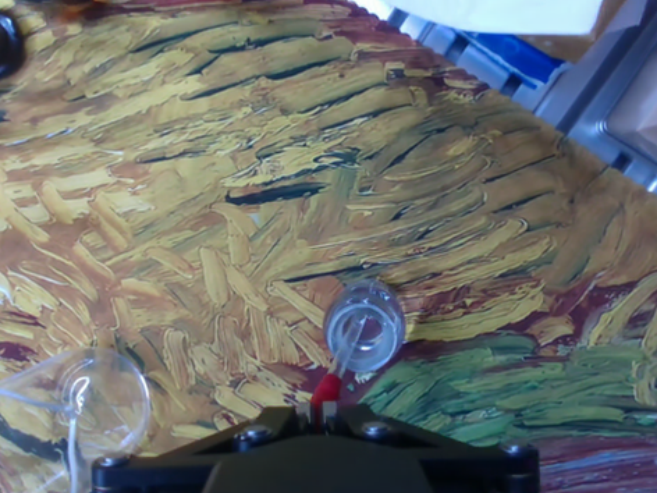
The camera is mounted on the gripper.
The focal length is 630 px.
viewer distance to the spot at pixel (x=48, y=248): 0.414 meters
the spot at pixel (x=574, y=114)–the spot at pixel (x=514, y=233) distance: 0.078 meters
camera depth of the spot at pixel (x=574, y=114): 0.375 meters
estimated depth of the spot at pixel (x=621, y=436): 0.384 meters
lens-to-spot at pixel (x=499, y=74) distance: 0.377 meters
